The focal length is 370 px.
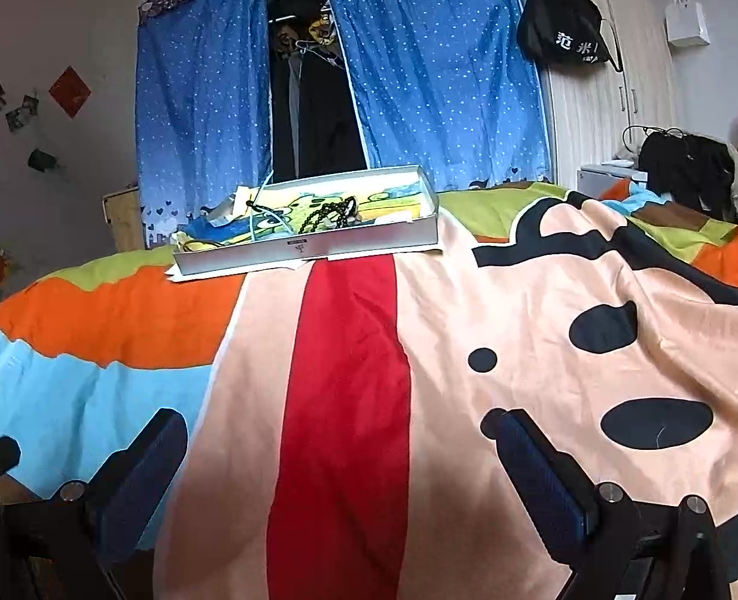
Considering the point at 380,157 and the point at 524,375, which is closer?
the point at 524,375

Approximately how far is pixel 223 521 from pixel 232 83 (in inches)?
55.46

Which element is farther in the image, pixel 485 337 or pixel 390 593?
pixel 485 337

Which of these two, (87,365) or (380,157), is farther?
(380,157)

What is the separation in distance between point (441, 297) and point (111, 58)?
3442 mm

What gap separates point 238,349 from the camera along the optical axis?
366 millimetres

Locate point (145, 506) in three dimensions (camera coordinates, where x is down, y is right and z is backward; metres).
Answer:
(0.053, -0.055, -0.069)

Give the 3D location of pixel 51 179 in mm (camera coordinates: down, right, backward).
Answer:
(-842, -2113, -1683)

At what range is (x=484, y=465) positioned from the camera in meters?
0.229

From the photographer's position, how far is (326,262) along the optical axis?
0.431 meters

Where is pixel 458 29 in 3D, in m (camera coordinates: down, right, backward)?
(-0.952, 0.339, -1.015)

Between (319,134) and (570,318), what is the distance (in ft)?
3.754

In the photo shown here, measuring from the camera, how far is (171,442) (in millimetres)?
90

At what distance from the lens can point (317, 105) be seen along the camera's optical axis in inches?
47.06

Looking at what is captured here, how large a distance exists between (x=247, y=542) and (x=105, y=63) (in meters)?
3.488

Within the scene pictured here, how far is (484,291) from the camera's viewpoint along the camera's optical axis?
0.388 metres

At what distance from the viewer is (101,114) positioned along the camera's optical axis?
2054 mm

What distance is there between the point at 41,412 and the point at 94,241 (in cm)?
253.5

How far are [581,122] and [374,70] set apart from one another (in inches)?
31.51

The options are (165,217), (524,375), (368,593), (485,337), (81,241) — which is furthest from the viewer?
(81,241)

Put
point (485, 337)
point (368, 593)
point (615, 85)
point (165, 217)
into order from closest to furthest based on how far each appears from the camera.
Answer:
point (368, 593) → point (485, 337) → point (615, 85) → point (165, 217)

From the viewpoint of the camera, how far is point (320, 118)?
1211 millimetres

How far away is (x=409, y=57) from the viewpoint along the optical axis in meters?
1.095
